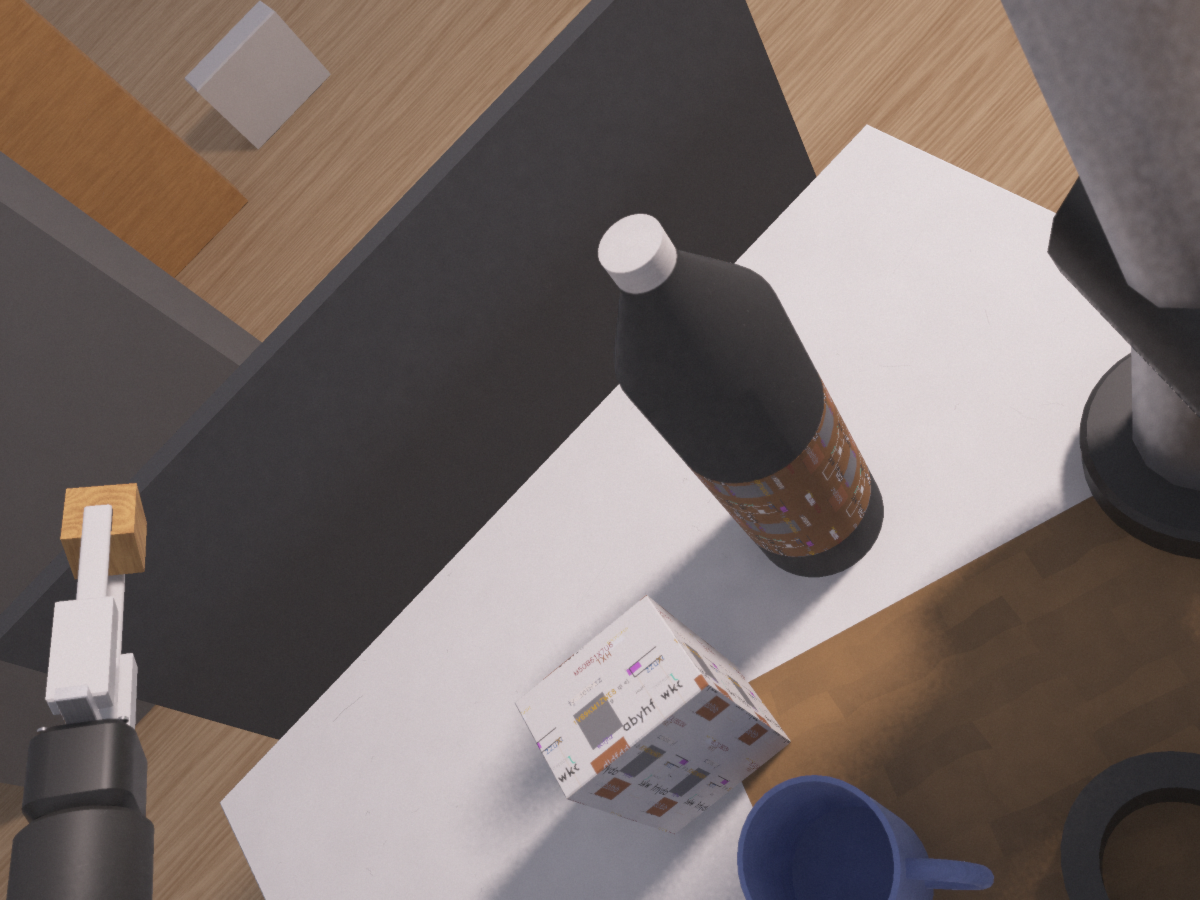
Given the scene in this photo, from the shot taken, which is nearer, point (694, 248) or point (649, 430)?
point (649, 430)

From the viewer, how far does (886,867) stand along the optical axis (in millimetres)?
563

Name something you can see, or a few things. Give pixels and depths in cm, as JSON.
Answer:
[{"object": "box", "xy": [649, 721], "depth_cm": 50.6}, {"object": "mug", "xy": [839, 849], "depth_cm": 57.8}]

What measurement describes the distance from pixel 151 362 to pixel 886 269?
3.701ft

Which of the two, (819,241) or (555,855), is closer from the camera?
(555,855)

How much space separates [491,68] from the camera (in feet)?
7.35

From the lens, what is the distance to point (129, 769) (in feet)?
1.40

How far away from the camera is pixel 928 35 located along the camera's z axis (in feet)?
5.69

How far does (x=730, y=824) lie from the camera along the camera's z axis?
61.5cm

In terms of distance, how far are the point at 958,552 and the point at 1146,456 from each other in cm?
12.1

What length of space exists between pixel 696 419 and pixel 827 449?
0.11 meters

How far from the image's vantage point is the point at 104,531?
499mm

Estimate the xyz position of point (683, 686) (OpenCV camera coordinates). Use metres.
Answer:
(0.042, 0.119, 0.506)

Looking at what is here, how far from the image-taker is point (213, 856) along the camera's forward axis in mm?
1645

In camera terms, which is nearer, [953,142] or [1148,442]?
[1148,442]

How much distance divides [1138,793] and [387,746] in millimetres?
495

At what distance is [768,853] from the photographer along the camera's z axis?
547mm

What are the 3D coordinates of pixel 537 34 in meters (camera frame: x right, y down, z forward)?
(-0.138, -0.917, 2.221)
